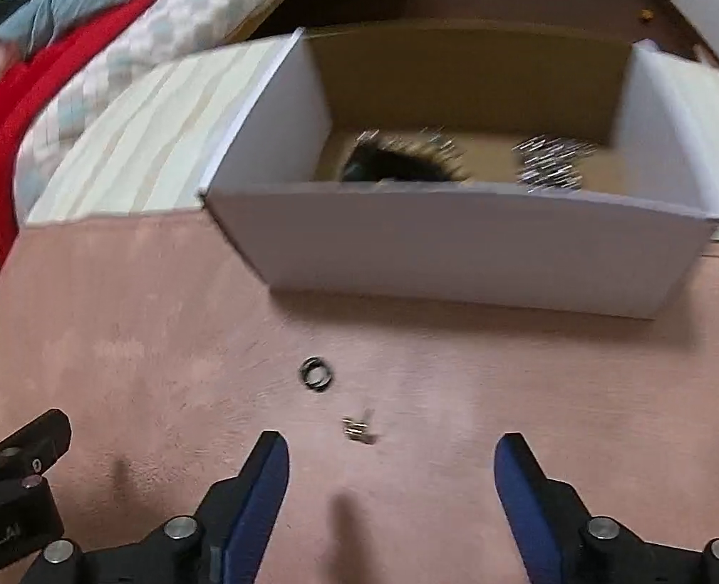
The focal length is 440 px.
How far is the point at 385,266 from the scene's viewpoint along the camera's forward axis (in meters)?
0.168

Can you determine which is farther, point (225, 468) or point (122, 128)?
point (122, 128)

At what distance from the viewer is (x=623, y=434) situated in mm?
139

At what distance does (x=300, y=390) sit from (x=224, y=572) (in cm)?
11.2

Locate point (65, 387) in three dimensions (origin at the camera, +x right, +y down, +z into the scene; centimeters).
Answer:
(-16.9, 5.0, 20.5)

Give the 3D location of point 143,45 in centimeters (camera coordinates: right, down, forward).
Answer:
(-26.2, -29.8, 42.1)

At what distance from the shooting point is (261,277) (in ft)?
0.643

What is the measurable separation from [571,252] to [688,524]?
0.115 m

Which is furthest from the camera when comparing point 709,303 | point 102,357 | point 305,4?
point 305,4

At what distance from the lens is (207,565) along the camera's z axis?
0.216 feet

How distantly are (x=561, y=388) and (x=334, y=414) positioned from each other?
0.090 m

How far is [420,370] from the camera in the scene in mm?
171

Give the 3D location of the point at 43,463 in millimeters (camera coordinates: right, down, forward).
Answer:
(-117, 58, 120)

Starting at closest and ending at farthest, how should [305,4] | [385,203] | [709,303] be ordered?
1. [385,203]
2. [709,303]
3. [305,4]

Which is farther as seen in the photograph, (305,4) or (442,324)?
(305,4)

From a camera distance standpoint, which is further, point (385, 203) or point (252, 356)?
point (252, 356)

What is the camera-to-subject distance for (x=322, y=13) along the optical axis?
53.91 inches

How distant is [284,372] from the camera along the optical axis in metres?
0.183

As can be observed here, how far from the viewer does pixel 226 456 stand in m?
0.168

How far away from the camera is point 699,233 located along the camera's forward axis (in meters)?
0.110

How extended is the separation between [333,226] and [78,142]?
35.6 cm

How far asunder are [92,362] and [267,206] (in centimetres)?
14.8

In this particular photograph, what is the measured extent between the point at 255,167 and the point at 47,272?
20.3 centimetres
